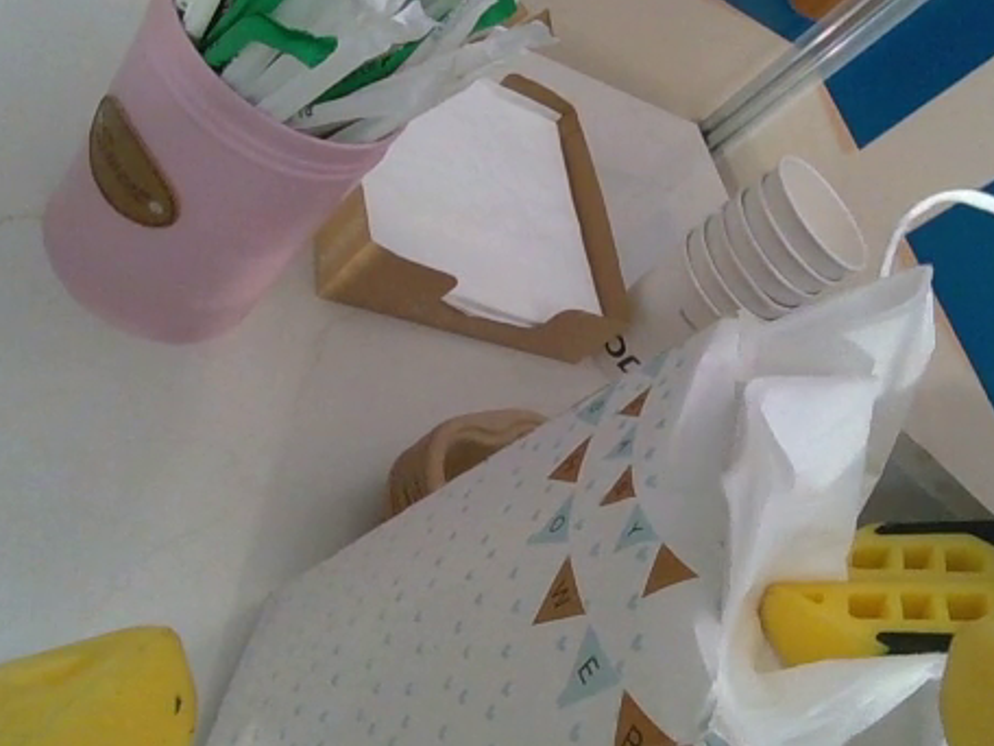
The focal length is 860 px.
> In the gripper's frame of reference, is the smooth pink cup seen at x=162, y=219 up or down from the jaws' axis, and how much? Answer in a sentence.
The up/down move of the end effector in its own frame that lines it up with the smooth pink cup seen at x=162, y=219 is 0.031 m down.
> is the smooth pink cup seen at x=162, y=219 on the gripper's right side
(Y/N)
N.
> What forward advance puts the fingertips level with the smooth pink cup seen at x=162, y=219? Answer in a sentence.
The smooth pink cup seen at x=162, y=219 is 0.264 m ahead.
